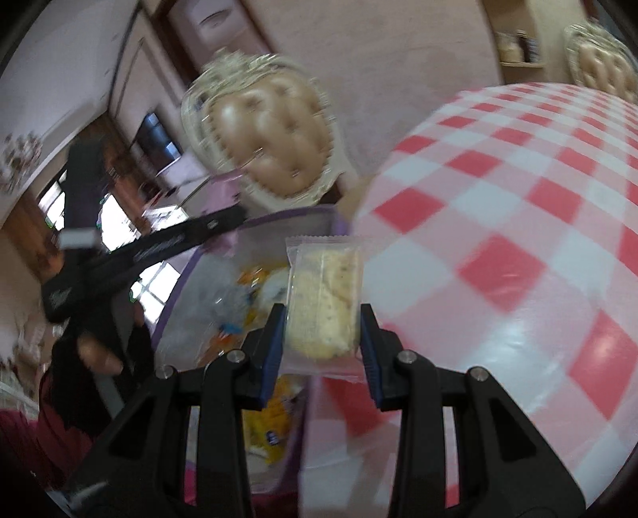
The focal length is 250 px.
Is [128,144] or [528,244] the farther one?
[128,144]

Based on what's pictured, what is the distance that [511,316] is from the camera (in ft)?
0.353

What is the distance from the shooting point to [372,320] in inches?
3.99

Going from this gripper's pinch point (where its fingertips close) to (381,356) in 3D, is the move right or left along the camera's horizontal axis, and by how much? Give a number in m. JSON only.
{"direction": "right", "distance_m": 0.020}

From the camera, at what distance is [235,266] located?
41.9 centimetres

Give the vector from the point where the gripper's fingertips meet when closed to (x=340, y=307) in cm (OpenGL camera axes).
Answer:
(0.7, 1.0, 1.9)

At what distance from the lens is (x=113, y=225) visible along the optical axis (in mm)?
2294

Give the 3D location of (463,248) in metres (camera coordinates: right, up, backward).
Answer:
(0.103, 0.000, -0.157)

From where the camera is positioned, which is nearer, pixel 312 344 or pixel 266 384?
pixel 266 384

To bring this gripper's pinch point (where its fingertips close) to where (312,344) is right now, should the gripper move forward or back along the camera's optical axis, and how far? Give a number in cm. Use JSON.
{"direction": "back", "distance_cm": 2.8}

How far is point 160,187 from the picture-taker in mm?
2466

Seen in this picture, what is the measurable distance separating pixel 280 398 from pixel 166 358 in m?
0.188

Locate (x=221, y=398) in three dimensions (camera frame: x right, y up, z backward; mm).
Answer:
(-29, -43, -56)

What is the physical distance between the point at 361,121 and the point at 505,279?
1.124 meters

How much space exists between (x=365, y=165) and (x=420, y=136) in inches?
38.06

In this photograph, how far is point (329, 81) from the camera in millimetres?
954

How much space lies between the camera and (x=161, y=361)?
26.2 centimetres

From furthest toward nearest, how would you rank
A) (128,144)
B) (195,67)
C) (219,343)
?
(128,144) → (195,67) → (219,343)

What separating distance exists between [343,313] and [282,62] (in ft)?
2.775

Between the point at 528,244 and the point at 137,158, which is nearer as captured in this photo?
the point at 528,244

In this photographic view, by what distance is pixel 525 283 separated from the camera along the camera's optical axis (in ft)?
0.377

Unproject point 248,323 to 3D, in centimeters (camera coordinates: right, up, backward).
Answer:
(-10.0, -10.1, -30.9)

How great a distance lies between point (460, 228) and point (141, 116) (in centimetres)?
290.6

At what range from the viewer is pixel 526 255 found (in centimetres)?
12.7

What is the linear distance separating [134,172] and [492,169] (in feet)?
11.509

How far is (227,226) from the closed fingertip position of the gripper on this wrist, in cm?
12.0

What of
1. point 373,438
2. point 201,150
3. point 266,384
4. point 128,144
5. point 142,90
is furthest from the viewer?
point 128,144
